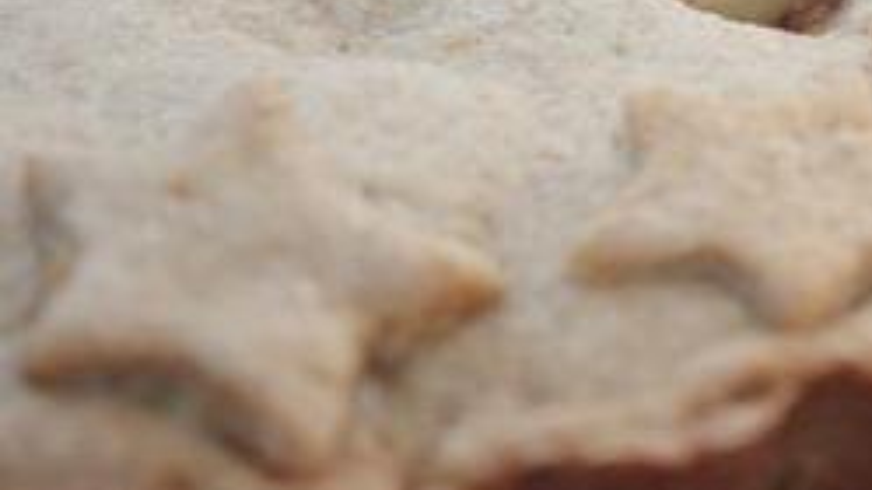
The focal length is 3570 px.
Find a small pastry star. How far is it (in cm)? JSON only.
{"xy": [236, 278], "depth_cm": 26.9}
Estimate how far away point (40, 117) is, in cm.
29.3
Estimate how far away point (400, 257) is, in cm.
27.3
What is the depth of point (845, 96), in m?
0.292
